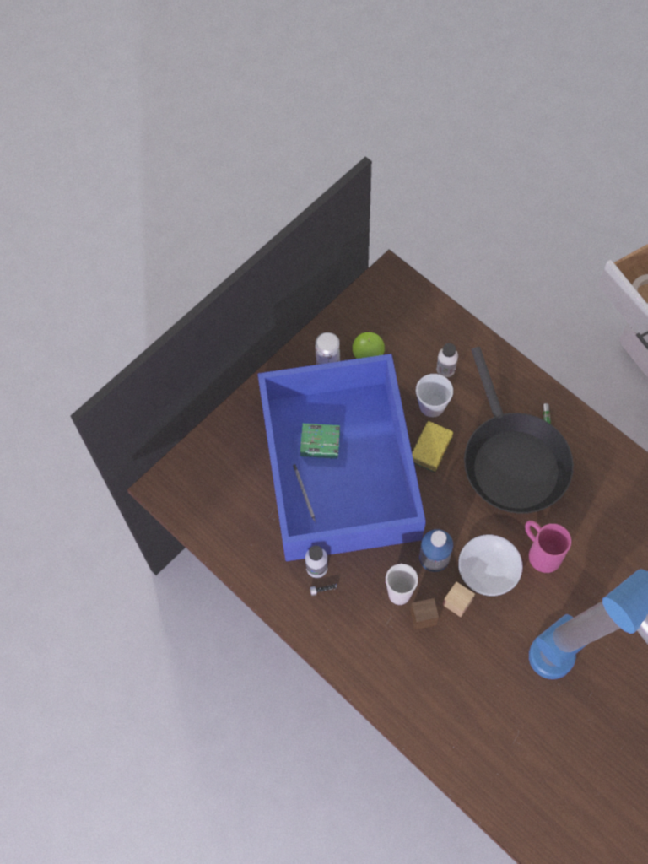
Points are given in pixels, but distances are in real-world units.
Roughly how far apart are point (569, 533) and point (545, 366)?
1268 millimetres

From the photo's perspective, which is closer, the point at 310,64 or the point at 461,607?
the point at 461,607

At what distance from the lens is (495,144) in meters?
3.943

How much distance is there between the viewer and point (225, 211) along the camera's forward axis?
3853 mm

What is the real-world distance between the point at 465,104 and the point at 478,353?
5.535 feet

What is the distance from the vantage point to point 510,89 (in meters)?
4.036

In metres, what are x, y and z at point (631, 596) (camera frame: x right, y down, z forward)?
(0.483, 0.259, 1.822)

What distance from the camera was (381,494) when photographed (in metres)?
2.572

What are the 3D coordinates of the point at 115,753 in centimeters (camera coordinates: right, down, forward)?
(-56.6, 87.3, 314.5)

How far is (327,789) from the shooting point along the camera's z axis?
3097 millimetres

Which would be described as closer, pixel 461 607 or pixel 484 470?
pixel 461 607

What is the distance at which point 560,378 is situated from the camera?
140.91 inches

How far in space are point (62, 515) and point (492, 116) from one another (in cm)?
197.9

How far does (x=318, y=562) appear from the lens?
7.951 ft

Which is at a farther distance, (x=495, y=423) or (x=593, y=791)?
(x=495, y=423)

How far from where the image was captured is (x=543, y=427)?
8.522 ft

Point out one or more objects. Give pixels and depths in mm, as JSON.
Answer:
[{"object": "bottle", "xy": [316, 561], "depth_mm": 2421}, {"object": "mug", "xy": [548, 546], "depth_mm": 2514}]

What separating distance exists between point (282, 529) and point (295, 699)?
3.091 ft
